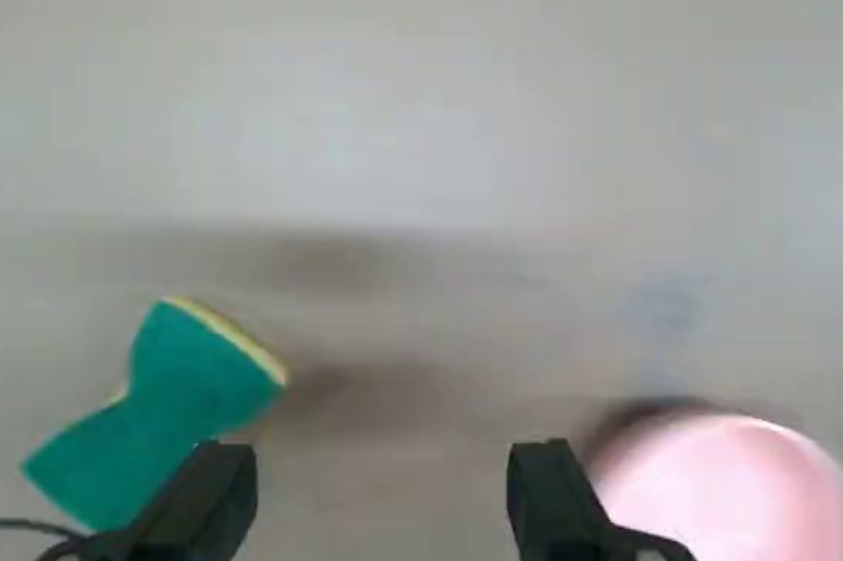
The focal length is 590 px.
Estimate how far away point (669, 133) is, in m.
0.307
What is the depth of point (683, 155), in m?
0.310
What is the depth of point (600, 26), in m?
0.296
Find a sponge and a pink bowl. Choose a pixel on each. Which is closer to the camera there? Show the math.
Sponge: at (159, 407), depth ≈ 28.1 cm
Pink bowl: at (725, 499), depth ≈ 32.4 cm
Comparison: 28.1 < 32.4
Closer to the camera: sponge
